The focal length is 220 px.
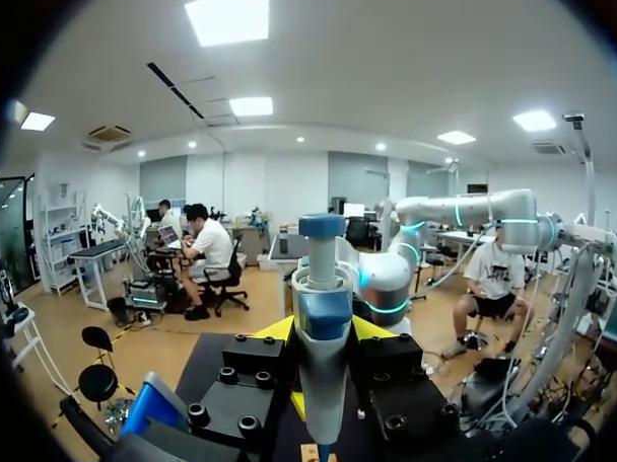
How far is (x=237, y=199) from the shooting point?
4890 mm

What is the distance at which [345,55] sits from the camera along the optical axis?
1.50 metres

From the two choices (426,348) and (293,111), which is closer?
(426,348)

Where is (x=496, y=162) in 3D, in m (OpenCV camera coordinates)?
(5.330, -2.035, 4.165)

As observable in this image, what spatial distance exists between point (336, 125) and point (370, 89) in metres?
1.48

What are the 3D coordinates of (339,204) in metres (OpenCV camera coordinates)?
(0.778, -0.680, 5.380)

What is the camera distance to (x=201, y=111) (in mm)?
2605

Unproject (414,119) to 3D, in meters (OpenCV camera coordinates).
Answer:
(1.692, -1.848, 2.857)

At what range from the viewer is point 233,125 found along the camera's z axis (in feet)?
10.89

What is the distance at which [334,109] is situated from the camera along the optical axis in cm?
292.0

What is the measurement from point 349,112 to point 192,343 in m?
3.66

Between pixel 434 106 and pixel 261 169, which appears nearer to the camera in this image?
pixel 434 106

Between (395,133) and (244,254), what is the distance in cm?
375.6

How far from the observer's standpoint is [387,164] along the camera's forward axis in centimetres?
563.6

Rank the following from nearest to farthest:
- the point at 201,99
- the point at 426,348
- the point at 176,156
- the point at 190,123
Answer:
the point at 426,348
the point at 201,99
the point at 190,123
the point at 176,156

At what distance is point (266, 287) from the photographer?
120.12 inches

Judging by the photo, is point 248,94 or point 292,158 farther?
point 292,158

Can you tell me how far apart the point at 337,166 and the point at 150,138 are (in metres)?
4.50

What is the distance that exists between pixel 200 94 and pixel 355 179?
4.38 metres

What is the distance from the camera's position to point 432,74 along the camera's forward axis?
1.52 metres

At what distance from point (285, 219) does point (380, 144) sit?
2.87m

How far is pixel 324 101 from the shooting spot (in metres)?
2.65

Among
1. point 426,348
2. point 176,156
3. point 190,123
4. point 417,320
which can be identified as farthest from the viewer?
point 176,156
